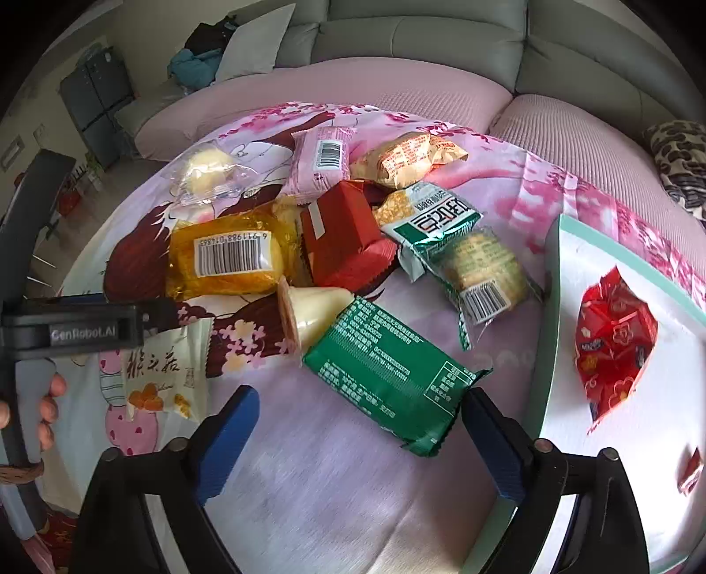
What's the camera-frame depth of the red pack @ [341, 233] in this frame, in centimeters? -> It's 14.4 centimeters away.
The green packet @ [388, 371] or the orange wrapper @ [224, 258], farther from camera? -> That would be the orange wrapper.
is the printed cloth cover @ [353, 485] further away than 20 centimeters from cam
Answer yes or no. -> No.
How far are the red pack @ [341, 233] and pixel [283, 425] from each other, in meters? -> 0.108 meters or so.
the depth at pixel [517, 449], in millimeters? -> Around 63 millimeters.
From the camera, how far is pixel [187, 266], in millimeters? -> It's about 143 millimeters away.
